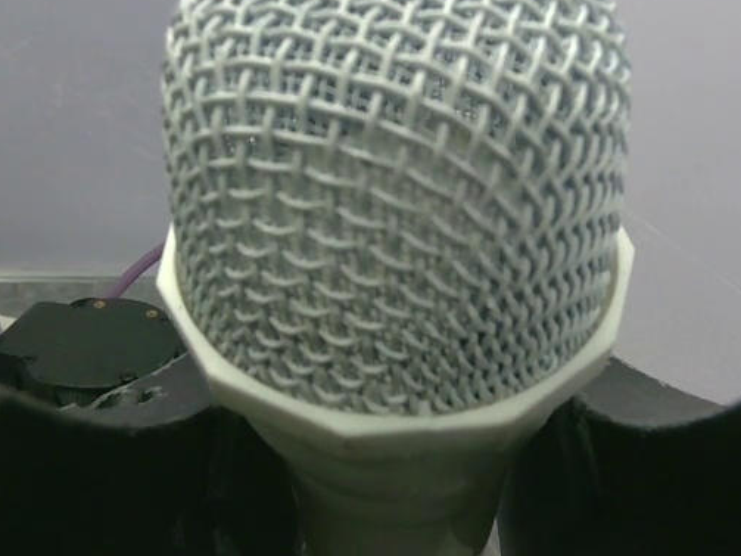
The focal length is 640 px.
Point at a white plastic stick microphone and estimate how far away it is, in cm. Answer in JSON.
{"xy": [394, 272], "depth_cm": 5.7}
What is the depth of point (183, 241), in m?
0.07
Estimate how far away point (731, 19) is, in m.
0.61
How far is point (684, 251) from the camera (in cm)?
63.3
